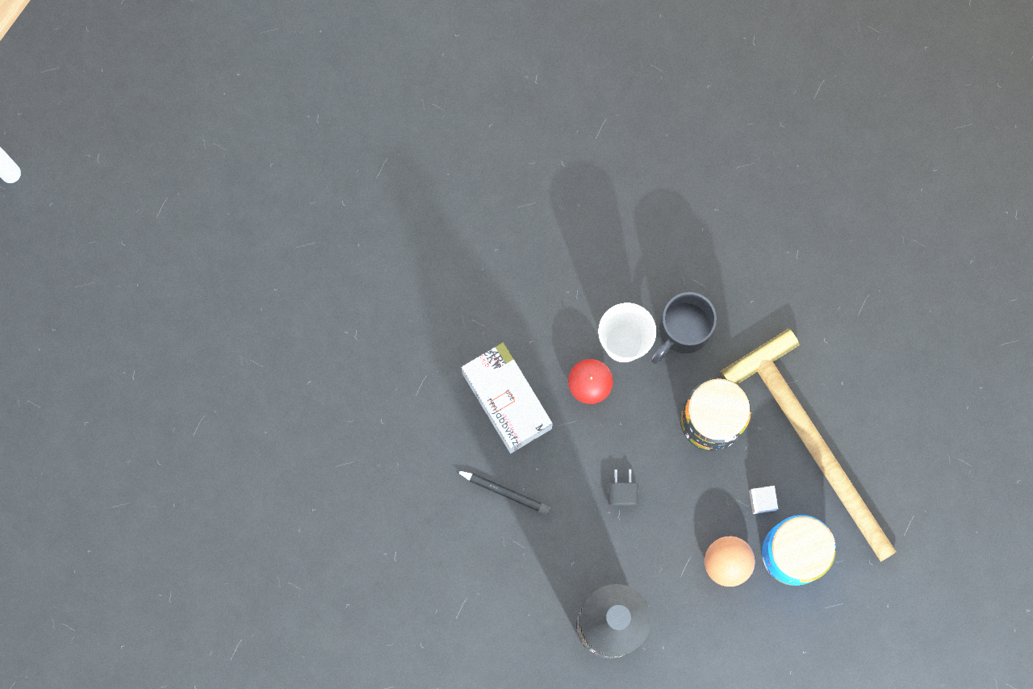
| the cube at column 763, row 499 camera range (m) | 3.36 |
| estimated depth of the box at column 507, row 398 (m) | 3.34 |
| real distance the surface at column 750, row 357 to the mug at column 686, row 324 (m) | 0.10 |
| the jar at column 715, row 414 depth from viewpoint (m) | 3.28 |
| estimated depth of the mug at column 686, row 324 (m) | 3.42 |
